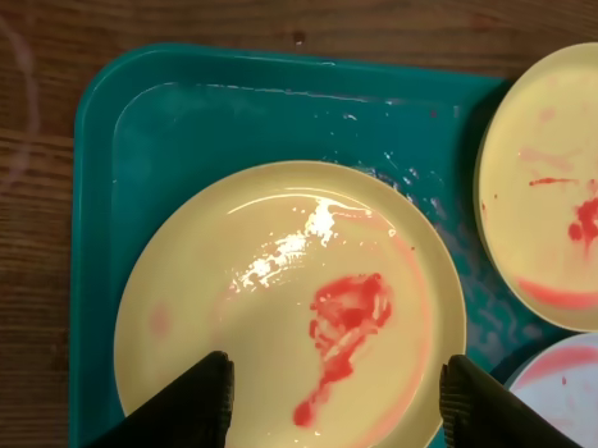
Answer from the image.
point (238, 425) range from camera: 8.8 in.
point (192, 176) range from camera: 9.1 in.
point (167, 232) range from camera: 8.4 in.
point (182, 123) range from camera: 9.1 in.
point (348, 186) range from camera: 9.1 in.
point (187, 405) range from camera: 2.8 in.
